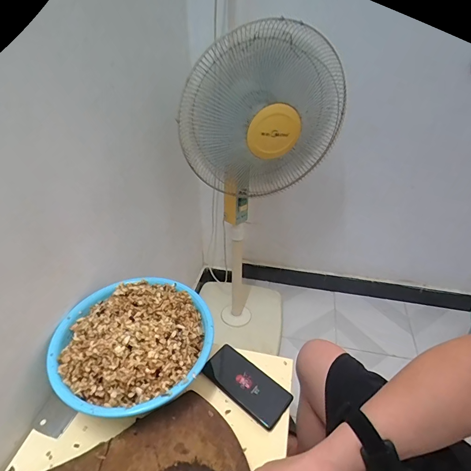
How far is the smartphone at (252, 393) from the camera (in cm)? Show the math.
Edge pixels: (209, 358), (281, 416)
True size across the view ≈ 16.7 cm
Size in the image = √((281 − 209)² + (416 − 358)²) = 92 px
Focal length ≈ 320 px
Distance = focal length × true size ÷ size in the image = 320 × 16.7 ÷ 92 = 58.1 cm
